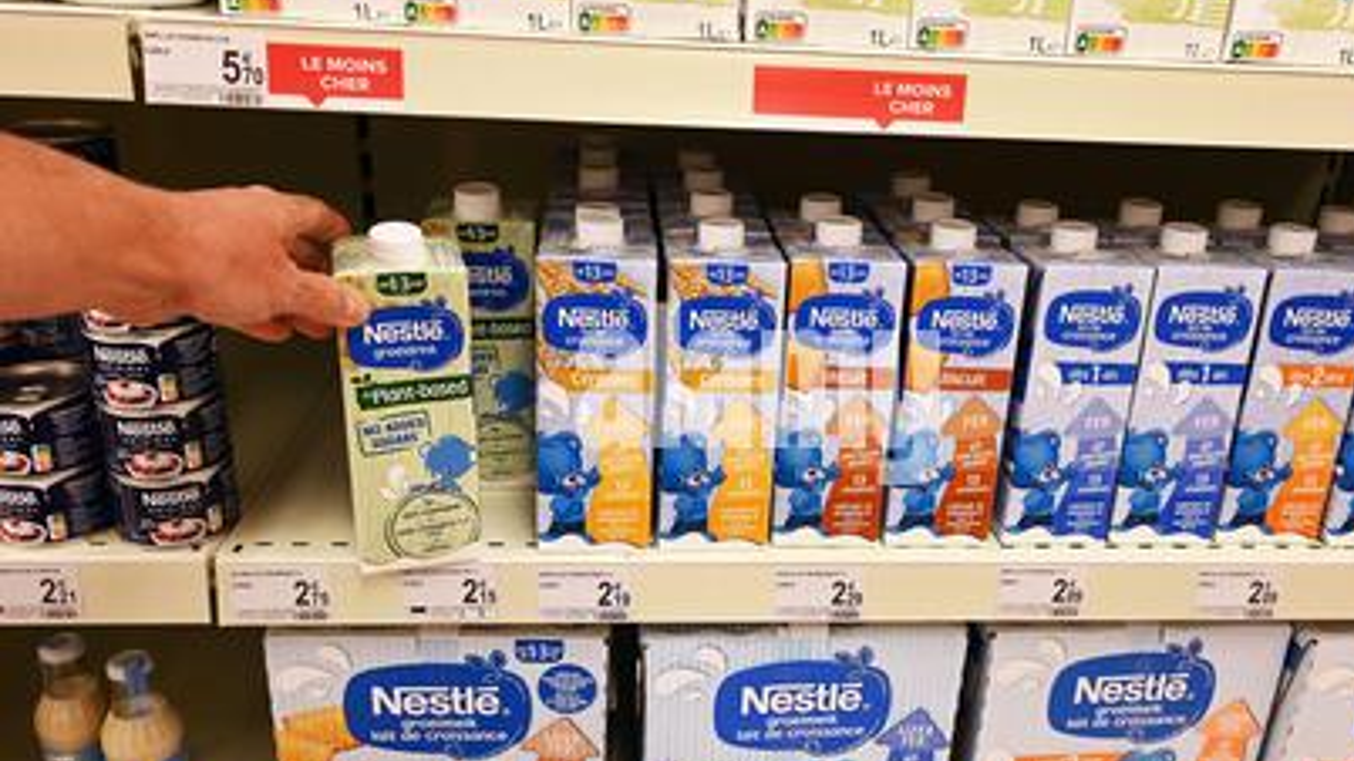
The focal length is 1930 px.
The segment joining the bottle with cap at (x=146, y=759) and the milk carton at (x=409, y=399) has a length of 0.38 m.
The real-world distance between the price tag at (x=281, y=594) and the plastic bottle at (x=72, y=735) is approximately 0.24 m.
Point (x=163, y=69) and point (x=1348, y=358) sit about 0.83 m from each other.
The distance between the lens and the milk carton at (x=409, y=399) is 1.28 m.
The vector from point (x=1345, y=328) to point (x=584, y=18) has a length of 0.58 m.
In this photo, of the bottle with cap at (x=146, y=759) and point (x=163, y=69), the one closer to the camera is point (x=163, y=69).
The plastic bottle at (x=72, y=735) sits 1.44 m from the camera.
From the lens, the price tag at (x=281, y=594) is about 1.33 m away.
